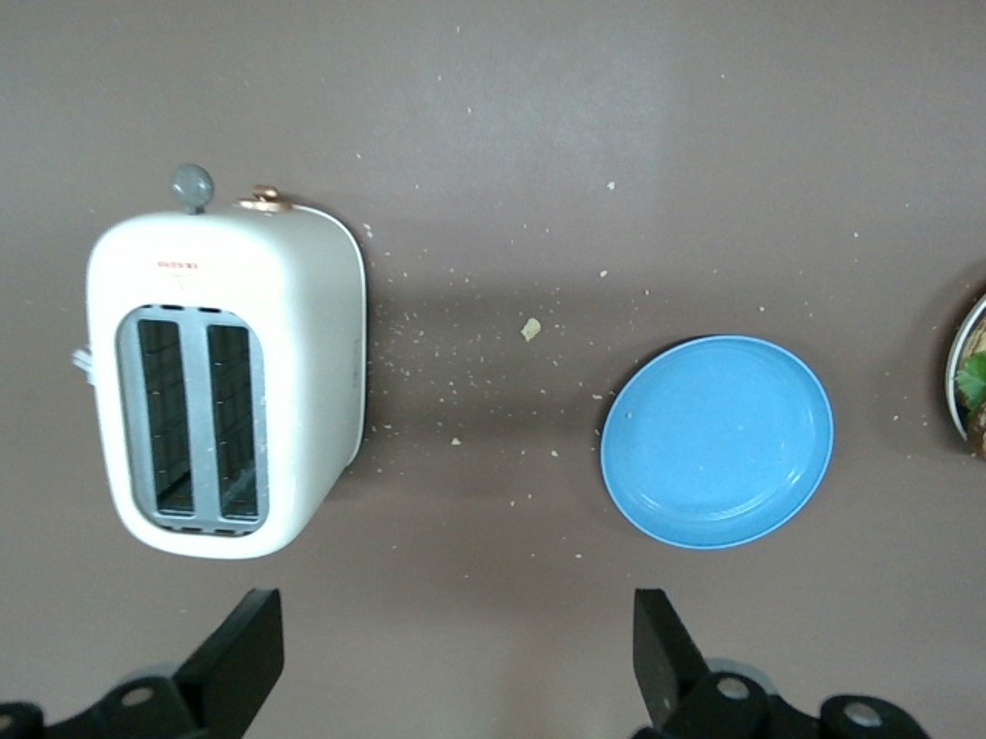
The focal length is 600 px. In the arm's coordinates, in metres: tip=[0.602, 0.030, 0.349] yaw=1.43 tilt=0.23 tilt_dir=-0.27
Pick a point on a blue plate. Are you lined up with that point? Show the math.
Blue plate: at (717, 434)
Where the gripper would land: (497, 316)
Gap right in the picture ≈ 0.193 m
Gap up in the picture ≈ -0.109 m
Picture right, in the arm's axes = (cos(yaw), sin(yaw)) = (cos(1.43), sin(1.43)) = (0.140, 0.990)
Picture up, in the arm's axes = (-sin(yaw), cos(yaw)) = (-0.990, 0.140)
Move = gap right × picture right + gap up × picture up = 0.193 × (0.140, 0.990) + (-0.109) × (-0.990, 0.140) = (0.135, 0.176) m
New position = tip + move = (0.602, 0.030) + (0.135, 0.176) = (0.737, 0.206) m
Length of the move = √(0.135² + 0.176²) = 0.222 m
Lined up (within 0.02 m)? 0.222 ≥ 0.02, so no
